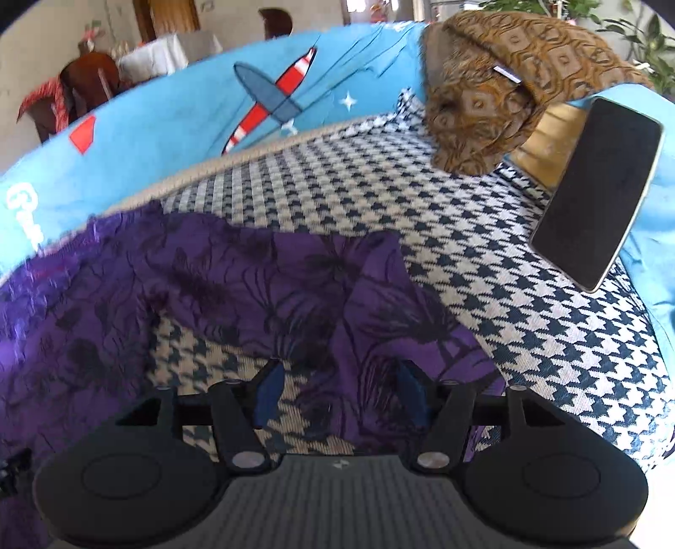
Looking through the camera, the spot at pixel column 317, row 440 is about 158 mm away.
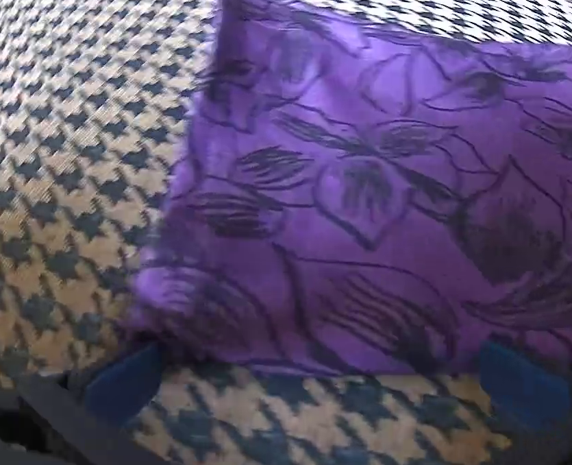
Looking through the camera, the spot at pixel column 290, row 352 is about 161 mm away.
